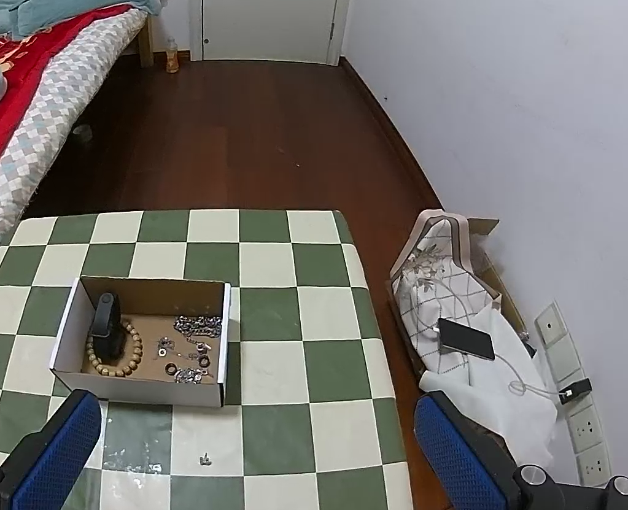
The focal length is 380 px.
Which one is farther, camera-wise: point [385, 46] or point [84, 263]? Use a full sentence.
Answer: Of point [385, 46] and point [84, 263], the one with the larger depth is point [385, 46].
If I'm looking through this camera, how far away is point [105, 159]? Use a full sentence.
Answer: The distance between the camera and point [105, 159] comes out to 127.5 centimetres.
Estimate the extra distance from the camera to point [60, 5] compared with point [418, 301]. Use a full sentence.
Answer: The depth of point [60, 5] minus the depth of point [418, 301] comes out to 38.2 centimetres.
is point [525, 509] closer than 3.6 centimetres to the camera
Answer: No
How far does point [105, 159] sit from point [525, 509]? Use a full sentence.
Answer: Point [525, 509] and point [105, 159] are 154.3 centimetres apart.
